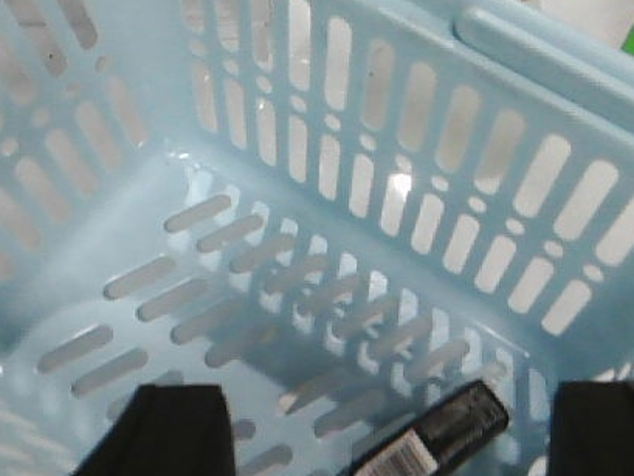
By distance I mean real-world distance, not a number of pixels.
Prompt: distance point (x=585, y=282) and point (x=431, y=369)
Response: approximately 9.7 cm

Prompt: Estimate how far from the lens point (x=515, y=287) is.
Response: approximately 35.7 cm

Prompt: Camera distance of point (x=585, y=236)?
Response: approximately 29.7 cm

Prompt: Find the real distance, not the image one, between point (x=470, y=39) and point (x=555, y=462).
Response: approximately 18.5 cm

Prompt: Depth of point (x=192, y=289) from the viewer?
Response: approximately 40.1 cm

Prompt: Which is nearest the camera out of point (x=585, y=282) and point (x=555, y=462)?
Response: point (x=555, y=462)

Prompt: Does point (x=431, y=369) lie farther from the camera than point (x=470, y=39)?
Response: yes

